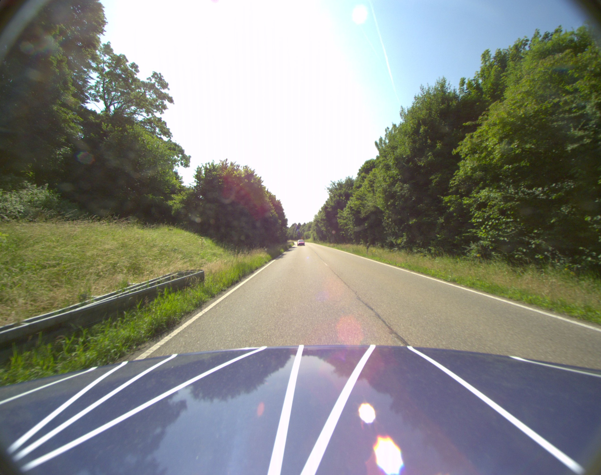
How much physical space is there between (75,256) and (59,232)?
209 centimetres

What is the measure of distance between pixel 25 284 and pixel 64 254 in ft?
4.02

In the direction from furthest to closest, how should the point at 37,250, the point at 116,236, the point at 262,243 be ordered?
the point at 262,243 → the point at 116,236 → the point at 37,250

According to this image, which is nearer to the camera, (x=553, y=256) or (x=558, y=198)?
(x=558, y=198)

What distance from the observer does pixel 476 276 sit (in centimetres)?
667

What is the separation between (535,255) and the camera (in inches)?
269

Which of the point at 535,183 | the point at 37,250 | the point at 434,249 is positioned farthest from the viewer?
the point at 434,249

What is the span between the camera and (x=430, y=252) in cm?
1257

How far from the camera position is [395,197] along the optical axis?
48.8ft

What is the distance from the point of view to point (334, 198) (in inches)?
1450

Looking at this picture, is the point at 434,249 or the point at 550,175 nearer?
the point at 550,175

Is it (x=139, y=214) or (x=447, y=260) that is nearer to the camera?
(x=447, y=260)

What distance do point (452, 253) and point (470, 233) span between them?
5.83 ft

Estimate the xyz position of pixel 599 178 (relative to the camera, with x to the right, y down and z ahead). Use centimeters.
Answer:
(699, -143, 495)

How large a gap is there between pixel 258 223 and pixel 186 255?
1808cm

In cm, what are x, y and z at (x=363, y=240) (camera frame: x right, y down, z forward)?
(725, 4, 2488)

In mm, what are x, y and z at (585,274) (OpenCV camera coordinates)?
(7560, 935, 5618)

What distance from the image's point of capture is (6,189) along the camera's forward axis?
40.8ft

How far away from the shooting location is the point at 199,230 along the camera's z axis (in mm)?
19605

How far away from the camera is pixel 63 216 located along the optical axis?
1350 centimetres

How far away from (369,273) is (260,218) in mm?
20958

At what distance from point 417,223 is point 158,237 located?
1611cm

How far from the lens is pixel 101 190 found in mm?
20672
